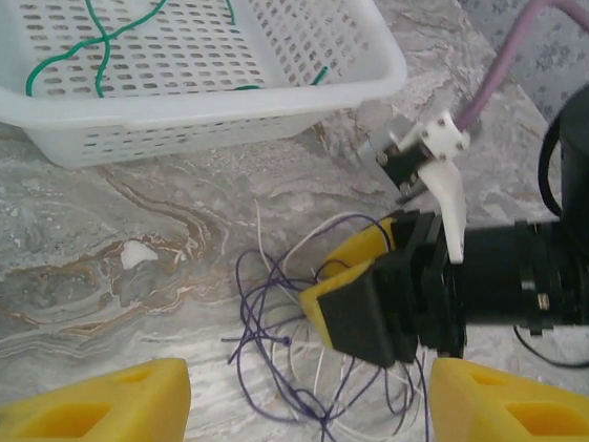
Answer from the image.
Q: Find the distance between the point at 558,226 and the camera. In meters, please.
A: 0.201 m
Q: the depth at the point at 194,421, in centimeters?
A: 23.4 cm
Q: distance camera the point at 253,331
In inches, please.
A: 10.7 in
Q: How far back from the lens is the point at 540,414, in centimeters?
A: 6.9 cm
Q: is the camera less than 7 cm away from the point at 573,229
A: no
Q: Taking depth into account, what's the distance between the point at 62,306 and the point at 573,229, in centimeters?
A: 26.1 cm
